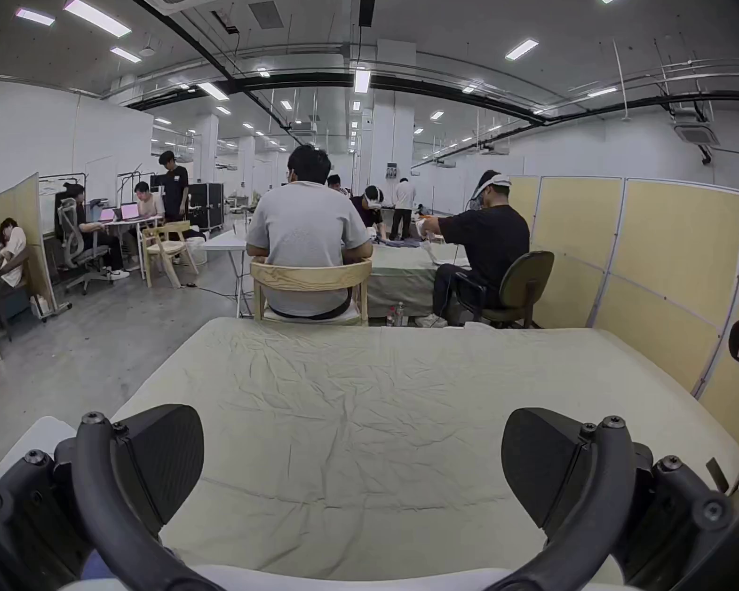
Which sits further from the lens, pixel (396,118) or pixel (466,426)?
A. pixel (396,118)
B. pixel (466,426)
A
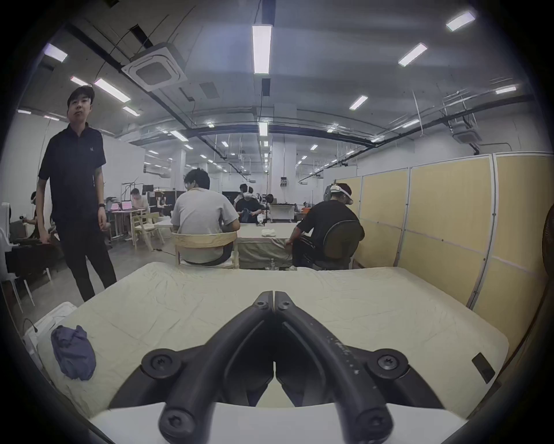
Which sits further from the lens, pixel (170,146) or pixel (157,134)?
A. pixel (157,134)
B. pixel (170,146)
B
